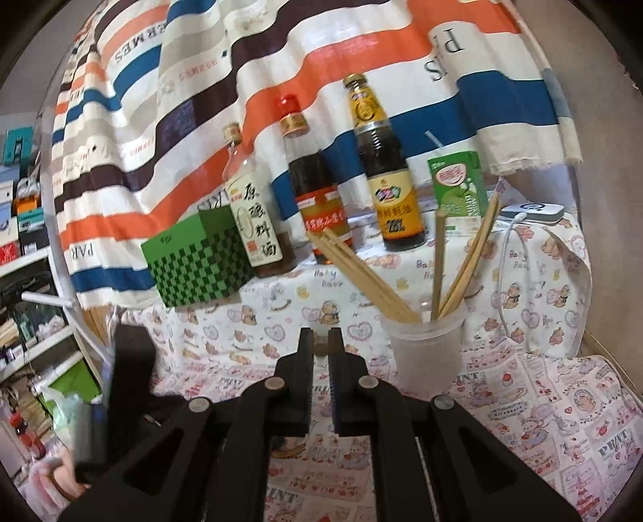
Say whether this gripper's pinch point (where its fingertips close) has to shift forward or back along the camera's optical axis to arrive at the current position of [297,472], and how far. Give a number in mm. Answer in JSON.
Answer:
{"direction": "forward", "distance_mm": 51}

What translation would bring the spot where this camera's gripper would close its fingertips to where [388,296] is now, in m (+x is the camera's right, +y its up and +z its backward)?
(0.074, 0.008, -0.133)

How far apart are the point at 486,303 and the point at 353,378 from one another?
0.280m

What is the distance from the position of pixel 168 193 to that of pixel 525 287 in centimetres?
60.8

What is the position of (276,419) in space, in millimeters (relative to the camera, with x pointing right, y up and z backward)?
(-13, -45, -64)

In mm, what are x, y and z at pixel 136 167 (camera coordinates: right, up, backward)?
(-423, 239, -415)

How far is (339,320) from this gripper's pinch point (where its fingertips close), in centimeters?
21.1

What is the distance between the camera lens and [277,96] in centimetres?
31.5

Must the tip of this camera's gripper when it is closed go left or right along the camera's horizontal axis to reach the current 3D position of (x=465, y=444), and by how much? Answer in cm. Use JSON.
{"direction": "right", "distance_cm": 4.1}

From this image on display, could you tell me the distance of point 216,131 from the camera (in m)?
0.375

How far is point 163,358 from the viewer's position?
0.502 meters

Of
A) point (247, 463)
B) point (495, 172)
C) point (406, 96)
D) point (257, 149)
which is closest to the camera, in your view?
point (247, 463)

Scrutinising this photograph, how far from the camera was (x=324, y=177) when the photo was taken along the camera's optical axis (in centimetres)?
31.3

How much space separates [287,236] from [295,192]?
81mm

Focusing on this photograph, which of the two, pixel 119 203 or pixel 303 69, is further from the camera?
pixel 119 203

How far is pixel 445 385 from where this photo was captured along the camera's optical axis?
234mm

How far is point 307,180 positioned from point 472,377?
32.7cm

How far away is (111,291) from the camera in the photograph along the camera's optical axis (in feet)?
1.523

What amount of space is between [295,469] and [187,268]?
0.315m

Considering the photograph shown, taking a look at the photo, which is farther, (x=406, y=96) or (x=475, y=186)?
(x=406, y=96)

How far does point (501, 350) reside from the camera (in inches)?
9.47

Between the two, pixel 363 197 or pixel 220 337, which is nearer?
pixel 363 197

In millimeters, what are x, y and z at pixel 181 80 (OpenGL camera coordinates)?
(-251, 348, -293)

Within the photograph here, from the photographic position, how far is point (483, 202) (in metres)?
0.248

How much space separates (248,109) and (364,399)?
410 mm

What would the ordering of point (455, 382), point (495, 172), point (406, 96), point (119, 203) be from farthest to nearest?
point (119, 203) → point (406, 96) → point (455, 382) → point (495, 172)

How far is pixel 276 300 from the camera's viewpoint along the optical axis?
0.350 m
